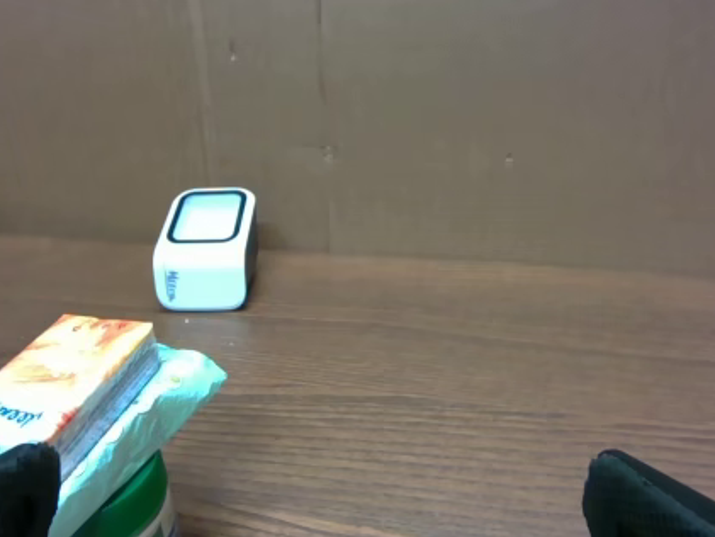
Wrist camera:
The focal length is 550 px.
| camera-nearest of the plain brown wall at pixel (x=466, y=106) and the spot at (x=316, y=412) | spot at (x=316, y=412) |
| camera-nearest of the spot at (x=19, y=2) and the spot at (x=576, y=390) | spot at (x=576, y=390) |
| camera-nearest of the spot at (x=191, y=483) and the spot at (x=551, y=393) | spot at (x=191, y=483) |
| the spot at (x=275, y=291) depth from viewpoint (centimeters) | 56.8 |
